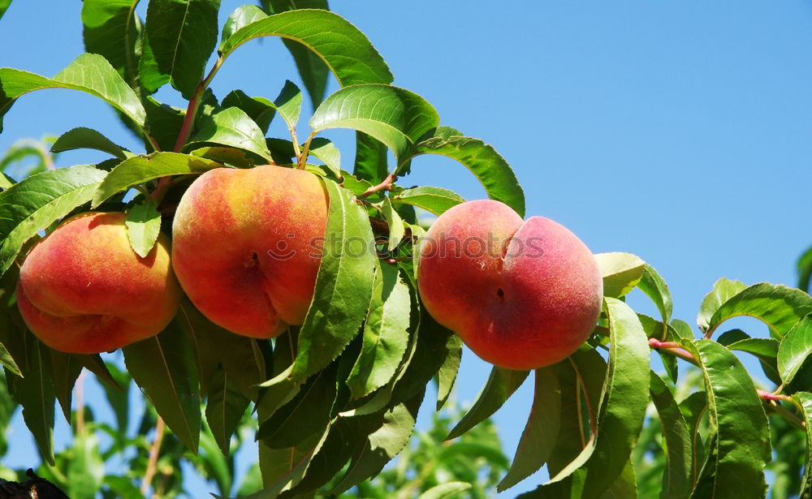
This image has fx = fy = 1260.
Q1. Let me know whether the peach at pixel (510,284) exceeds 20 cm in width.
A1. no

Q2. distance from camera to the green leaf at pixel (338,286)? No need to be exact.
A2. 47 cm

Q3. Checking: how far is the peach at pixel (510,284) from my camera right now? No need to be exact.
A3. 48 cm

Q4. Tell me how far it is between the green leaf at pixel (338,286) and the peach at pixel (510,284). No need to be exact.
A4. 7 cm

